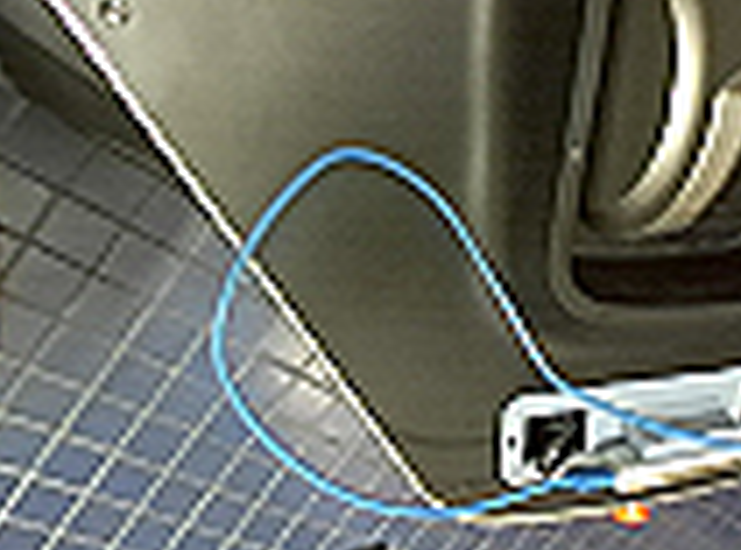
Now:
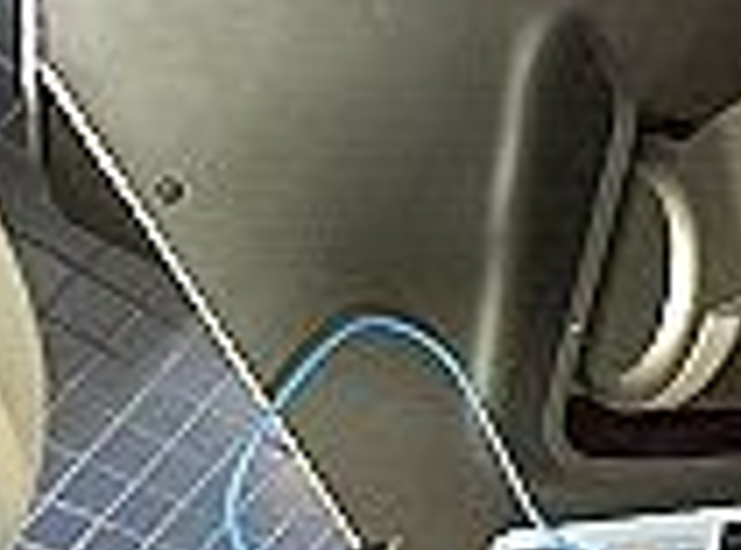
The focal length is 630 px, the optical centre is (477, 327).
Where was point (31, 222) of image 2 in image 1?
[5, 140]
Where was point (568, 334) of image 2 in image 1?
[568, 164]
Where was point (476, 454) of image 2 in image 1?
[482, 312]
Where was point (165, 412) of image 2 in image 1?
[169, 339]
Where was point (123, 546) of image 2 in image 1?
[143, 476]
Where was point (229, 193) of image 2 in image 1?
[179, 11]
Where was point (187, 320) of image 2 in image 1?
[180, 240]
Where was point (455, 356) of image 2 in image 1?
[447, 200]
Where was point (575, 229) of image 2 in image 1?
[565, 33]
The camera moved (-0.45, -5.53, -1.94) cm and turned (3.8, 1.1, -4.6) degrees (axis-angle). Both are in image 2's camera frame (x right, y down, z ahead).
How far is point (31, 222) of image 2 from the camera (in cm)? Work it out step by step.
Same point in image 1: (5, 140)
Lens distortion: small
Corrected for the turn = (5, 140) rotated by (-3.8, -1.1, 4.6) degrees = (10, 145)
Shift in y = 145 − 222 = -77 px
Pixels from centre = 145 − 327 = -182 px
Depth = (focal length × move down − pixels from centre × move ahead) ÷ shift = (630 × (-5.53) − (-182) × (-1.94)) ÷ (-77) = (-3483.9 − 353.08) ÷ (-77) = -3836.98 ÷ (-77) = 49.8 cm
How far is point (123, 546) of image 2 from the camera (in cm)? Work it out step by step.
Same point in image 1: (143, 476)
Lens distortion: small
Corrected for the turn = (143, 476) rotated by (-3.8, -1.1, 4.6) degrees = (109, 494)
Shift in y = 494 − 546 = -52 px
Pixels from centre = 494 − 327 = 167 px
Depth = (focal length × move down − pixels from centre × move ahead) ÷ shift = (630 × (-5.53) − 167 × (-1.94)) ÷ (-52) = (-3483.9 − (-323.98)) ÷ (-52) = -3159.92 ÷ (-52) = 60.8 cm
